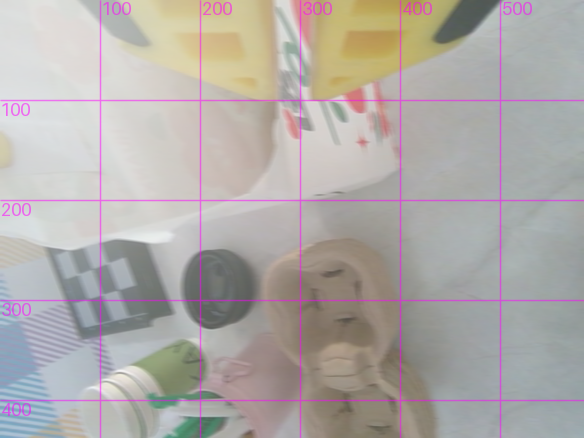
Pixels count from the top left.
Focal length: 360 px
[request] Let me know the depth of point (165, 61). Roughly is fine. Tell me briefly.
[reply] 7 cm from the camera.
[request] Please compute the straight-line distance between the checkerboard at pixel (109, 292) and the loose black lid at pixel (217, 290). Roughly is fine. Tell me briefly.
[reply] About 19 cm apart.
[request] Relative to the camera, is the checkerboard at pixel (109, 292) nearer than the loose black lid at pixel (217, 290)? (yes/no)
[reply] no
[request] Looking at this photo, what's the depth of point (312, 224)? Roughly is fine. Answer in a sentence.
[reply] I'd estimate 38 cm.
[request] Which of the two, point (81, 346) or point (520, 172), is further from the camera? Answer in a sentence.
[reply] Point (81, 346) is further away.
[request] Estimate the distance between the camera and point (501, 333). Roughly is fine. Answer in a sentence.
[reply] It's about 32 cm away.
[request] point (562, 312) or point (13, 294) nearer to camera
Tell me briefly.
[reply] Point (562, 312), I think.
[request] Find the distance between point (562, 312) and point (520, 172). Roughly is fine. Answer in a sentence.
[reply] I get 12 cm.
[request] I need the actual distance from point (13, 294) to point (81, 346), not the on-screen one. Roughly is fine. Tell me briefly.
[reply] Close to 15 cm.
